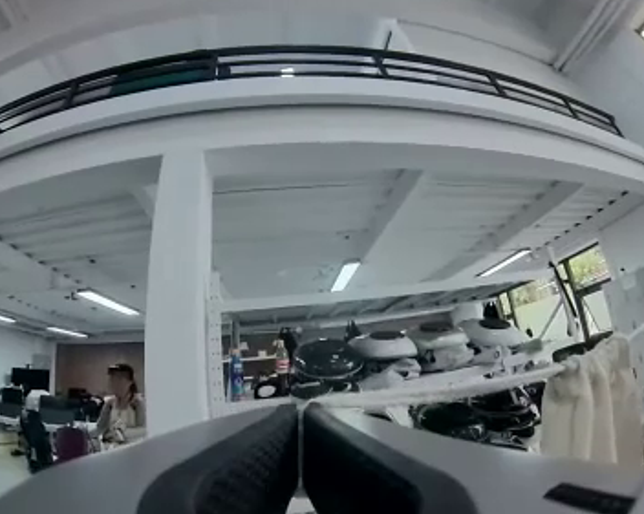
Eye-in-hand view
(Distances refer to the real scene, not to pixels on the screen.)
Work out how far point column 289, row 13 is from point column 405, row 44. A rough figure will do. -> That's roughly 1.7 m.
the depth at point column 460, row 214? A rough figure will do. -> It's 3.0 m away.
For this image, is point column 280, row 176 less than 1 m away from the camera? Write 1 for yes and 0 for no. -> 0
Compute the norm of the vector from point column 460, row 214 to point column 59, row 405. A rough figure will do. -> ~6.5 m
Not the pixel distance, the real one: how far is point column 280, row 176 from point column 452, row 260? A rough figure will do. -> About 3.5 m apart.
